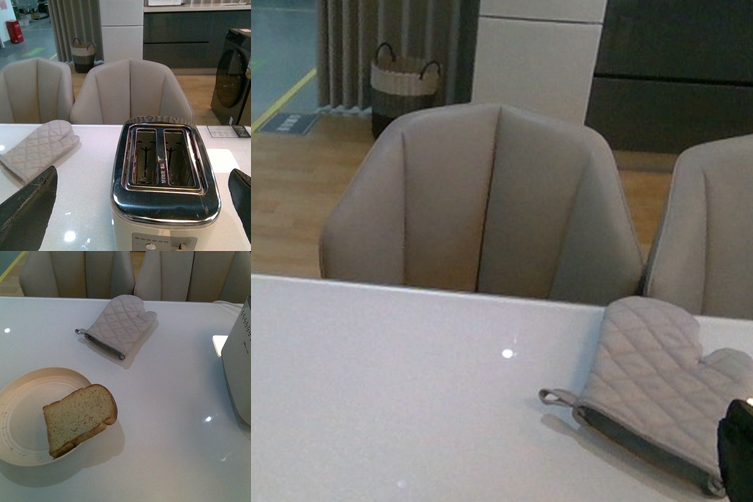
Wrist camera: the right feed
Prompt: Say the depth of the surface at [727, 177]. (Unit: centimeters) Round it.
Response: 93 cm.

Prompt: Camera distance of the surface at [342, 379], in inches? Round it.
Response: 25 in.

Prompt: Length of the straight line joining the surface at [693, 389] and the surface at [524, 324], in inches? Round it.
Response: 8 in.

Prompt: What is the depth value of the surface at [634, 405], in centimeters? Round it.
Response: 59 cm.

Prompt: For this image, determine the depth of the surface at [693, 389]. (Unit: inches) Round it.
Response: 25 in.

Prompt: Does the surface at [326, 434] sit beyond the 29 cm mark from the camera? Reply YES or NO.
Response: YES.

